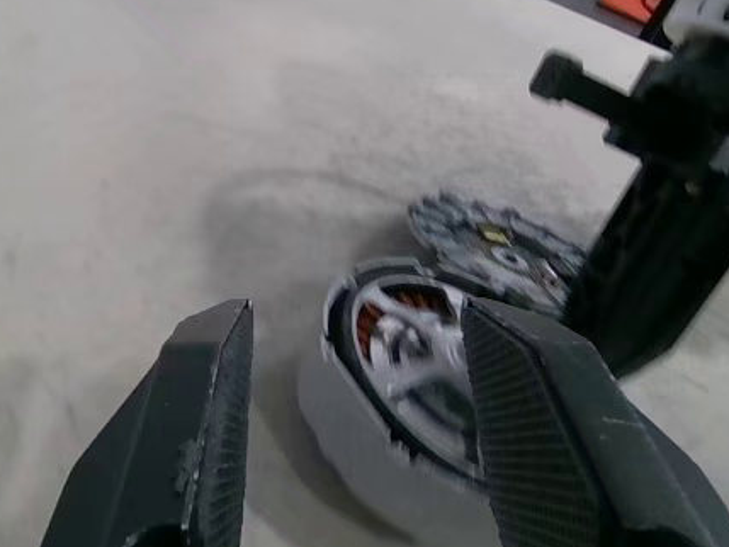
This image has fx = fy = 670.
Measured from the camera, point (92, 242) is twenty-three centimetres away.
From the camera's viewpoint, the farther of point (170, 401) and point (46, 362) is point (46, 362).
The vector from point (437, 235) to point (719, 362) has a length of fourteen centimetres.
Point (299, 211) and point (92, 242) sit about nine centimetres from each other.
Measured from the camera, point (437, 235) is twenty-seven centimetres away.
Point (299, 211) lies at roughly twenty-nine centimetres from the camera.
Going straight from point (46, 362) to point (170, 401) covers fourteen centimetres.
